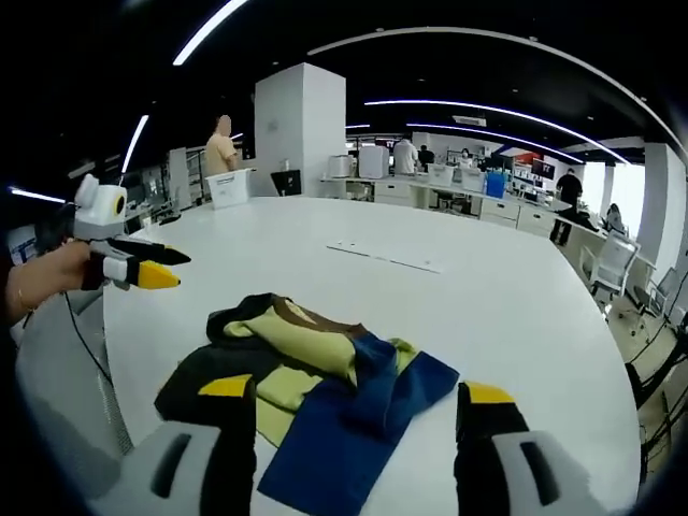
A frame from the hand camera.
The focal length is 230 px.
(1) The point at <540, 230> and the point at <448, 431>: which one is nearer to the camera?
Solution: The point at <448, 431>.
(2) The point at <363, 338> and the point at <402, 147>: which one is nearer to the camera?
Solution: The point at <363, 338>.
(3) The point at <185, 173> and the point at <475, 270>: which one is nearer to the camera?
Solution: The point at <475, 270>.
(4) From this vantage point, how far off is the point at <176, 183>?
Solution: Around 14.4 feet.
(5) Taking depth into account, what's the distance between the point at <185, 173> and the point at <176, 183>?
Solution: Around 1.3 feet.
